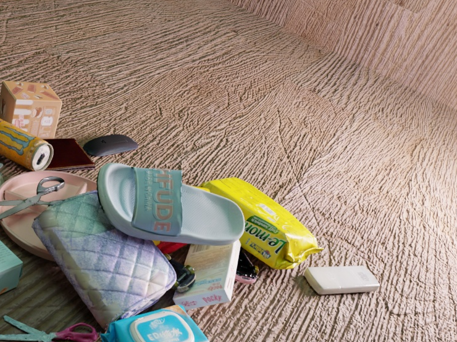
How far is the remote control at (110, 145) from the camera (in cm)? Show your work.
Edges: (83, 149), (134, 140)
True size across the line of sight ~ 10.7 cm
Size in pixels = sqrt((134 - 83)**2 + (149 - 140)**2) = 52 px
Focal length ~ 570 px
Depth = focal length * true size / size in pixels = 570 * 10.7 / 52 = 117.3 cm
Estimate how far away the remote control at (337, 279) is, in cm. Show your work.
Edges: (307, 281), (376, 278)
True size across the line of sight ~ 12.9 cm
Size in pixels = sqrt((376 - 307)**2 + (281 - 278)**2) = 69 px
Depth = focal length * true size / size in pixels = 570 * 12.9 / 69 = 106.6 cm
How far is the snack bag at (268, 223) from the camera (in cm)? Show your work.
Edges: (212, 180), (301, 262)
True size across the line of sight ~ 22.6 cm
Size in pixels = sqrt((301 - 212)**2 + (262 - 180)**2) = 121 px
Depth = focal length * true size / size in pixels = 570 * 22.6 / 121 = 106.5 cm
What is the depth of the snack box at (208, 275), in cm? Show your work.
Edges: (199, 244), (199, 307)
True size across the line of sight ~ 10.0 cm
Size in pixels = 307 - 244 = 63 px
Depth = focal length * true size / size in pixels = 570 * 10.0 / 63 = 90.5 cm
